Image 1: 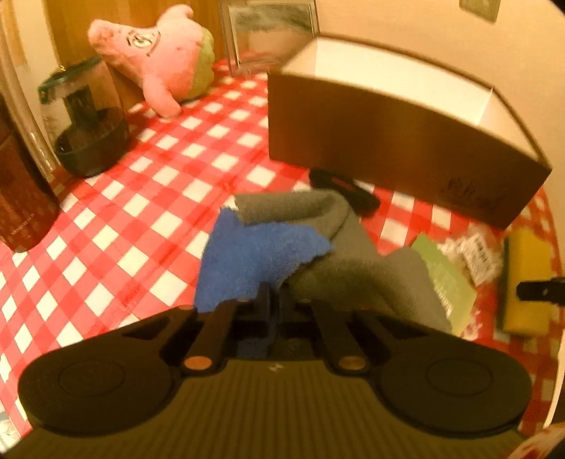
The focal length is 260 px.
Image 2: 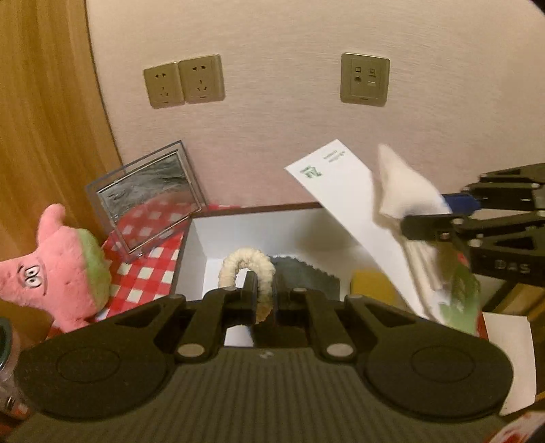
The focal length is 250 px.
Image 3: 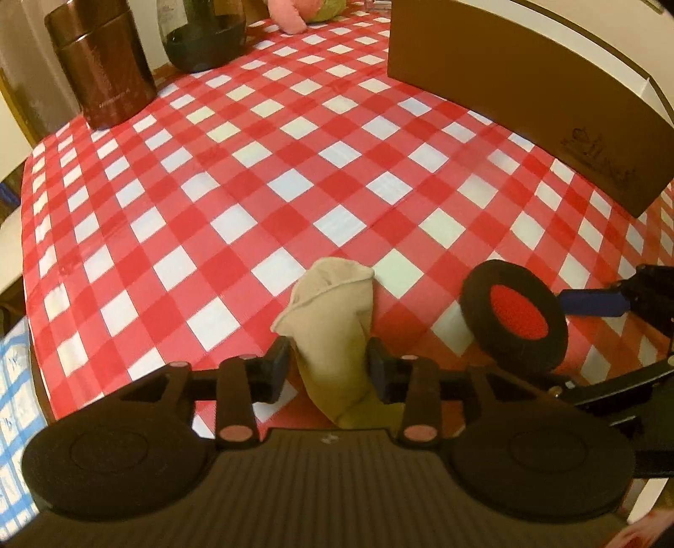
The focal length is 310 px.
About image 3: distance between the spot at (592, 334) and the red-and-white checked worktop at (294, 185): 26.0 centimetres.
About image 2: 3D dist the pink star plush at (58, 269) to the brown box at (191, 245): 22.5 centimetres.
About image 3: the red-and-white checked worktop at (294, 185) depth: 23.9 centimetres.
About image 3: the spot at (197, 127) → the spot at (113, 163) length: 10.2 centimetres.
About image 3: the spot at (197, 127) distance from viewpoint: 28.5 centimetres.
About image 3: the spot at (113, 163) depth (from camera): 26.8 centimetres.
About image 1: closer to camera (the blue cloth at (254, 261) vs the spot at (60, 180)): The blue cloth at (254, 261).
